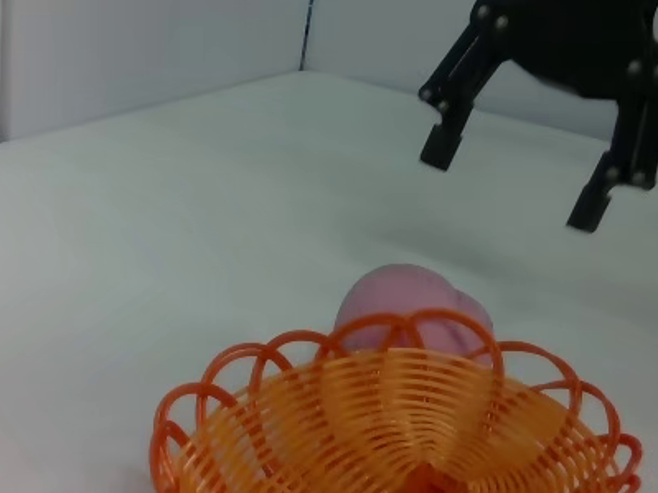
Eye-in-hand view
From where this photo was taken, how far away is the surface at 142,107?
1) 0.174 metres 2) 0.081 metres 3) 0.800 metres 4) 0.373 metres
3
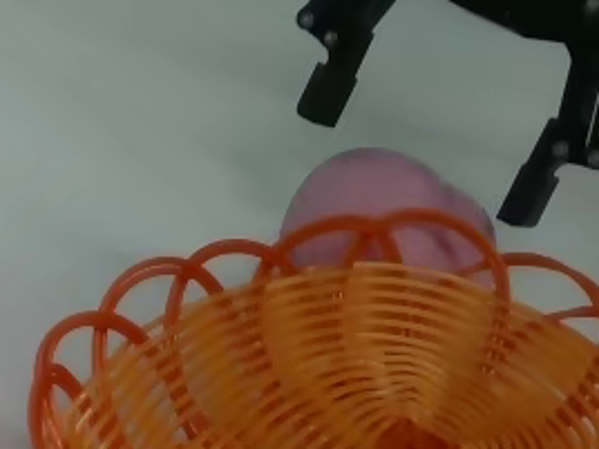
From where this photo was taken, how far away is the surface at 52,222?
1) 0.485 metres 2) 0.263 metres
1
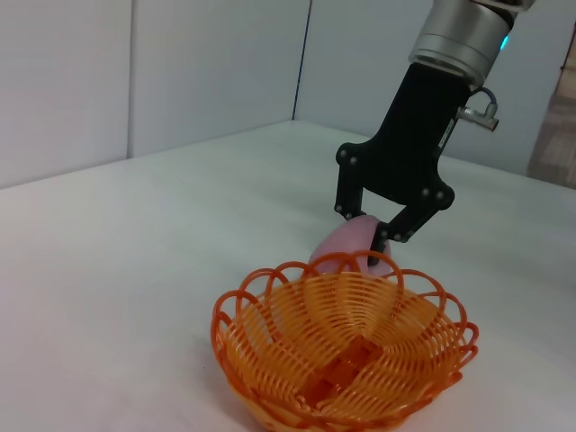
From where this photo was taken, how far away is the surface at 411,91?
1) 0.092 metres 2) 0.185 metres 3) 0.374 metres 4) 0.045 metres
3
